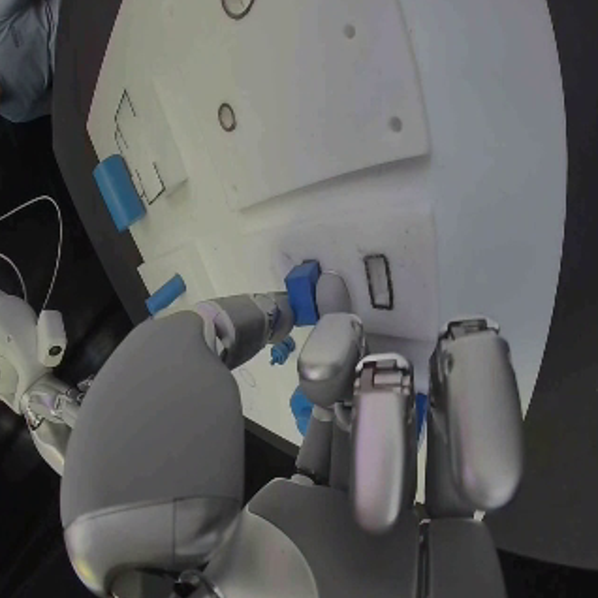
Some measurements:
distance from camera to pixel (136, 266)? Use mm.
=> 327 millimeters
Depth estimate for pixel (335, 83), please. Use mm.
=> 86 millimeters
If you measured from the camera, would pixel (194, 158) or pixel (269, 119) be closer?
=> pixel (269, 119)
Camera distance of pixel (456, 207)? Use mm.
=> 88 millimeters
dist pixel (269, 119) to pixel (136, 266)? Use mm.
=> 313 millimeters
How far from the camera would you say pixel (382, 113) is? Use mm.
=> 83 millimeters
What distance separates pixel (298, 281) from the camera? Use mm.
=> 125 millimeters
